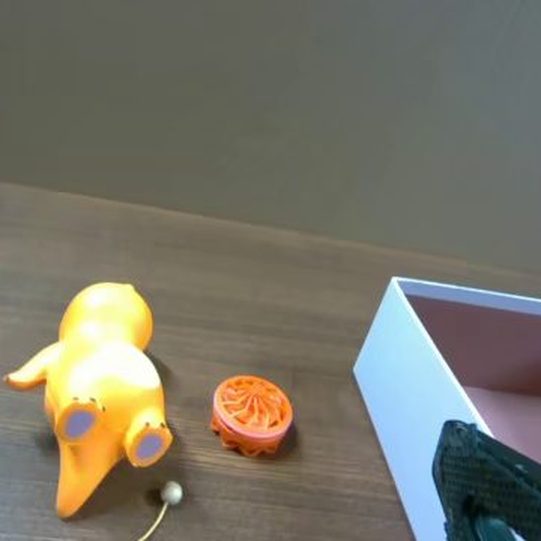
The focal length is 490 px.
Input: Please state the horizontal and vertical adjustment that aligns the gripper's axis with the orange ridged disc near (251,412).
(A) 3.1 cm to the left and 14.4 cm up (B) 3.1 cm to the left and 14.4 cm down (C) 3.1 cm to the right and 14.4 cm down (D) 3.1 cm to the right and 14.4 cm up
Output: (C) 3.1 cm to the right and 14.4 cm down
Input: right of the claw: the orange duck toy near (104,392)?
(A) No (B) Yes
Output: (A) No
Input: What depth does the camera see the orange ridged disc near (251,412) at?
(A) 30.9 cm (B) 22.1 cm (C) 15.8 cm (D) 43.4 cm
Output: (A) 30.9 cm
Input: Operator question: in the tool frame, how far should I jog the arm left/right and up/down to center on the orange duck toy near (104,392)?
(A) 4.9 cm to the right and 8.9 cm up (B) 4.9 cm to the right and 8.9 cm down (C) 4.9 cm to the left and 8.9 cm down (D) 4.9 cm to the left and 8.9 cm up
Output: (C) 4.9 cm to the left and 8.9 cm down
